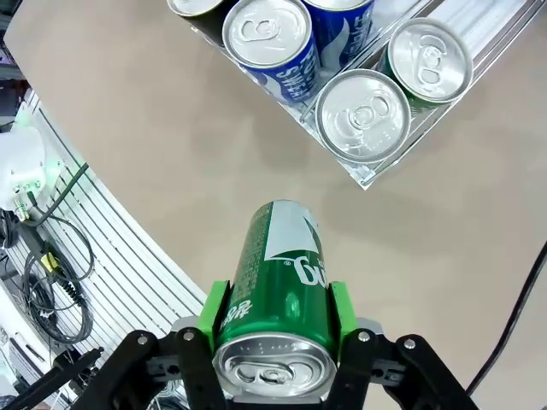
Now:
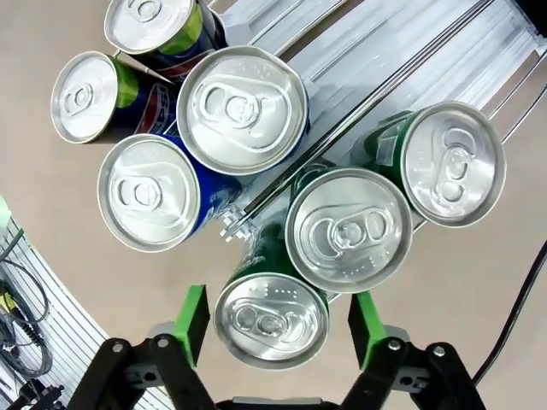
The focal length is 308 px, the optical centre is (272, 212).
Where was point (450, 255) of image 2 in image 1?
[491, 155]
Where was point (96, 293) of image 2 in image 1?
[160, 212]
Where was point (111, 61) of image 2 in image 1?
out of view
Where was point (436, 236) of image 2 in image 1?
[477, 136]
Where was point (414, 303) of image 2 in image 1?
[465, 201]
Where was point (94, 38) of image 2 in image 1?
out of view
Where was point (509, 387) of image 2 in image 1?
out of view
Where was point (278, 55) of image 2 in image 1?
out of view
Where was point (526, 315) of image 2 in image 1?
out of view
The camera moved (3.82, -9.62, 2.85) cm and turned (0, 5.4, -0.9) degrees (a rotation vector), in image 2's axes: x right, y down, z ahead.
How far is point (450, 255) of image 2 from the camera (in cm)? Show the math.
Match in image 1: (491, 155)
Lens distortion: too large to triangulate
Depth by eye ~ 25.2 cm
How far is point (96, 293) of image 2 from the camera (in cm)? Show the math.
Match in image 1: (160, 212)
Lens distortion: too large to triangulate
Depth by eye ~ 30.6 cm
